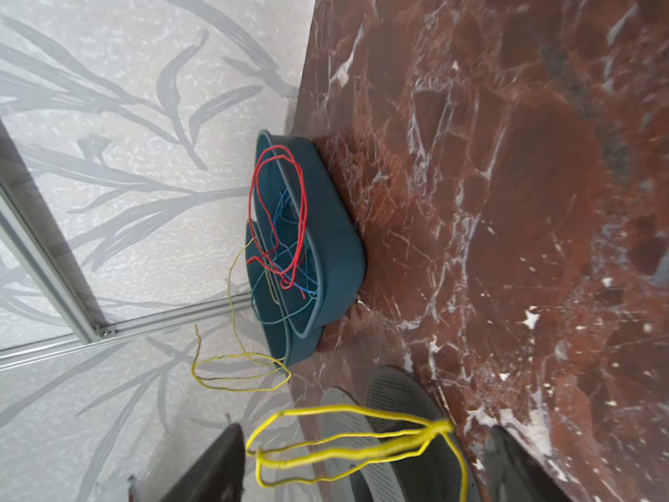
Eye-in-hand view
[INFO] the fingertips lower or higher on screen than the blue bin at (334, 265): Lower.
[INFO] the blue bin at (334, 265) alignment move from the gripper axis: Left: 0.9 inches, down: 3.2 inches.
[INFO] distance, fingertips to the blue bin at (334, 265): 10.0 inches.
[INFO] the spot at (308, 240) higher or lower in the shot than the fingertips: Higher.
